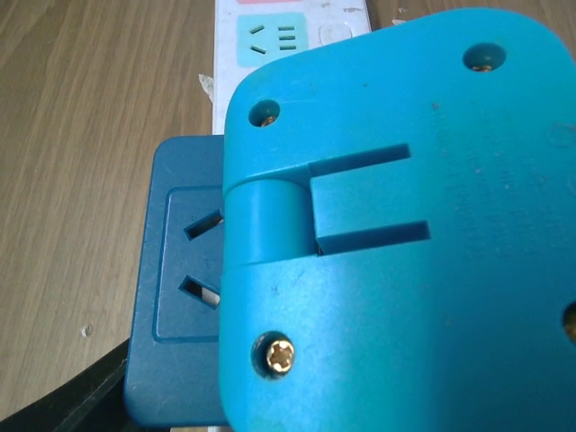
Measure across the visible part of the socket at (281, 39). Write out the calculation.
True size ≈ 3.4 cm
Endpoints: (238, 41), (307, 38)
Size in the image = √((307 - 238)² + (41 - 38)²) = 69 px
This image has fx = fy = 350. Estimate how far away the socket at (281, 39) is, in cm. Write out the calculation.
Depth = focal length · true size / size in the image = 350 · 3.4 / 69 = 17.2 cm
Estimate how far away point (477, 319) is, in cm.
4.3
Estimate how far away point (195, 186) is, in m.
0.08
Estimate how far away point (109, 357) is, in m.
0.07
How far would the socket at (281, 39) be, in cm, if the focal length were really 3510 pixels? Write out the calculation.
Depth = focal length · true size / size in the image = 3510 · 3.4 / 69 = 173.0 cm
